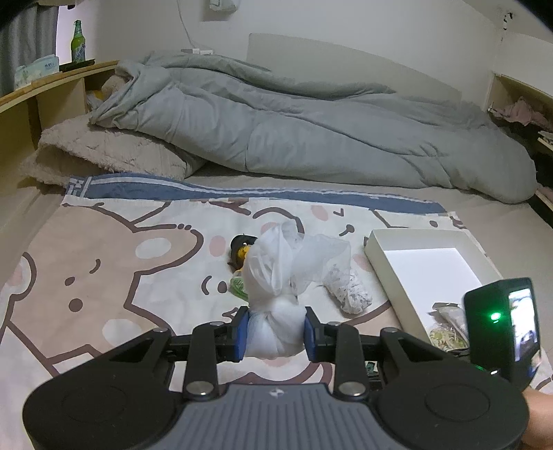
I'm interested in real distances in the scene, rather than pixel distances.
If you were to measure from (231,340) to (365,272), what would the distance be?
37.7cm

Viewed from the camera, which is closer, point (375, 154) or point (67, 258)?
point (67, 258)

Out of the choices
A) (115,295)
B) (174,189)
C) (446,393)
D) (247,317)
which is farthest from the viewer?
(174,189)

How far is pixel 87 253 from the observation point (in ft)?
1.219

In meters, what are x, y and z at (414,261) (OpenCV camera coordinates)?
(0.276, 0.016, 0.465)

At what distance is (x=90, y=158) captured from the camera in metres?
0.447

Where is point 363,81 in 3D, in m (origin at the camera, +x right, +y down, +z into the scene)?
(0.383, -0.750, 0.904)

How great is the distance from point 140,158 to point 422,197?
2.566 ft

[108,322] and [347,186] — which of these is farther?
[347,186]

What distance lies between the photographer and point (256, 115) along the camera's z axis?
2.132 feet

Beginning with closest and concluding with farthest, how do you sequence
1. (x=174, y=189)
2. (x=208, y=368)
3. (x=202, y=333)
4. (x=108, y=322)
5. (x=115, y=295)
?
(x=208, y=368) → (x=202, y=333) → (x=108, y=322) → (x=115, y=295) → (x=174, y=189)

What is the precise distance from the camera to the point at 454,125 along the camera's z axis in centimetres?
86.6

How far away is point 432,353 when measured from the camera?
2.91 inches

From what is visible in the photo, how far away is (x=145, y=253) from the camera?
0.405m

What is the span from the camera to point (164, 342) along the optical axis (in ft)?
0.280

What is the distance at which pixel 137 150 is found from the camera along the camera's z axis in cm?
50.0

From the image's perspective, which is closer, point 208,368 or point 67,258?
point 208,368

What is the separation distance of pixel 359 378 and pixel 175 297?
33.8 cm

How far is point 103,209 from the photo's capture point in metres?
0.445

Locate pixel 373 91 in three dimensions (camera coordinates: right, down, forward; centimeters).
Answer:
(41.5, -69.1, 89.1)

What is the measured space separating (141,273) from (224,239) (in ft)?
0.511

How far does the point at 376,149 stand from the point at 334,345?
730 mm

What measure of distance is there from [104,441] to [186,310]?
0.322 metres
